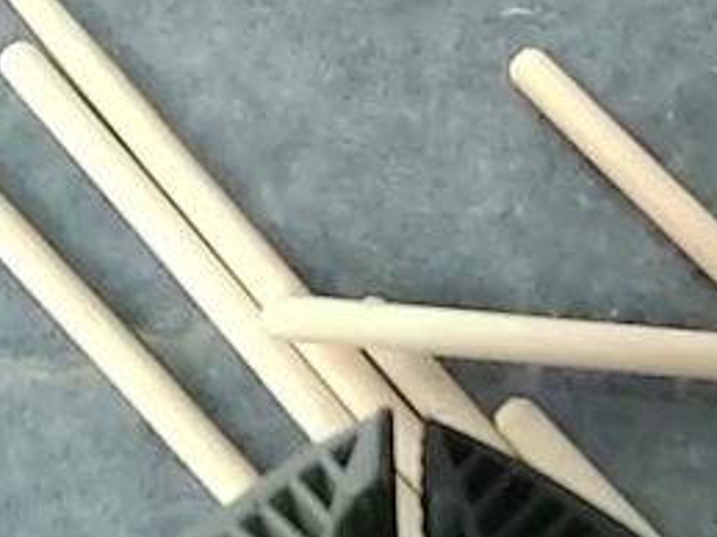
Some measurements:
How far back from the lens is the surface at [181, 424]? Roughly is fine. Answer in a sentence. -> The surface at [181, 424] appears at a camera distance of 0.15 metres.
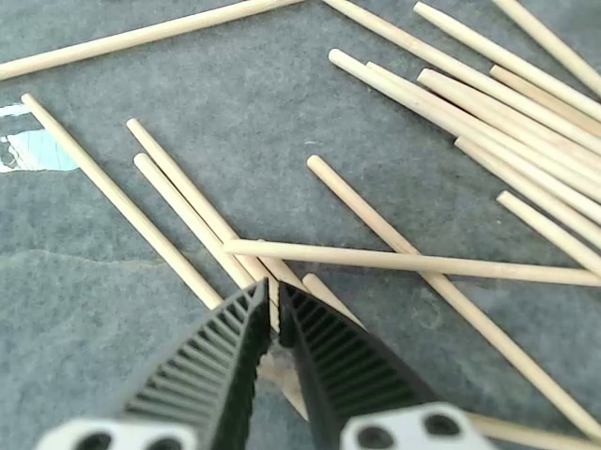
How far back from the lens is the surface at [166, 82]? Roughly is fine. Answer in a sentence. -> The surface at [166, 82] appears at a camera distance of 0.17 metres.
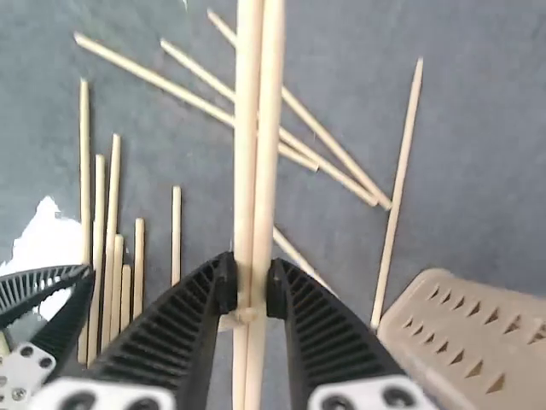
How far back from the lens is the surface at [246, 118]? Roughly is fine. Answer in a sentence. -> The surface at [246, 118] appears at a camera distance of 0.11 metres.
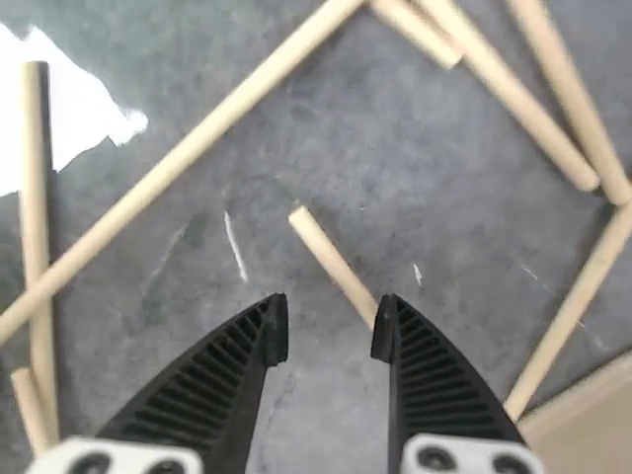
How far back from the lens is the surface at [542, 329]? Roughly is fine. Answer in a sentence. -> The surface at [542, 329] appears at a camera distance of 0.15 metres.
